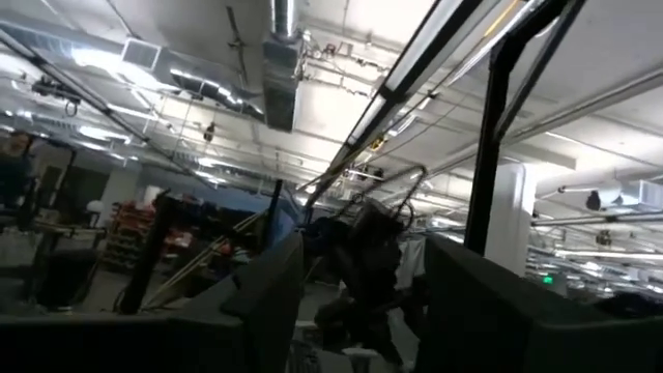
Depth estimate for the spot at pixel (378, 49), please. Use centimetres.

253

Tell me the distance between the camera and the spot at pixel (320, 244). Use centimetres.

57

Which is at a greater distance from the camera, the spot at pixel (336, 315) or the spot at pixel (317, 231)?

spot at pixel (317, 231)

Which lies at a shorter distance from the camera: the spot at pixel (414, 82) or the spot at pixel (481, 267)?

spot at pixel (481, 267)

